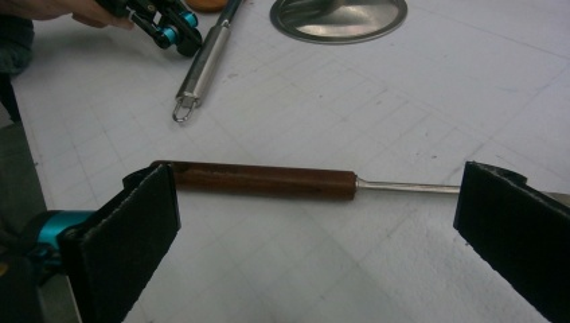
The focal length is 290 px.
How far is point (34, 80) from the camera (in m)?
0.283
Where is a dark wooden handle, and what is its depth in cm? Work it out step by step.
Position in the image: (280, 182)
Opposite edges: (253, 194), (254, 166)
Apparent span = sqrt((254 - 253)**2 + (194 - 166)**2) = 28 px
True span ~ 1.7 cm
Depth = focal length * true span / apparent span = 290 * 1.7 / 28 = 17.6 cm
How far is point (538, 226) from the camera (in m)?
0.066
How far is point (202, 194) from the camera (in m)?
0.182
